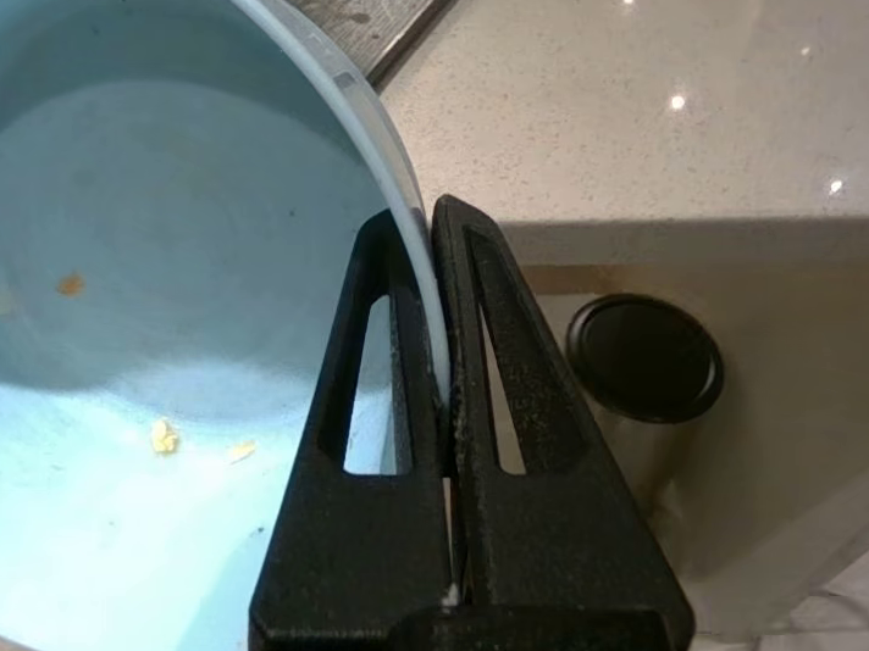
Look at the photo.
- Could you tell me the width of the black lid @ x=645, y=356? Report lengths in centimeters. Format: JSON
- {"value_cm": 20.0}
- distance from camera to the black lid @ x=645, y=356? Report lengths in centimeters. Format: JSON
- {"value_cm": 102.4}
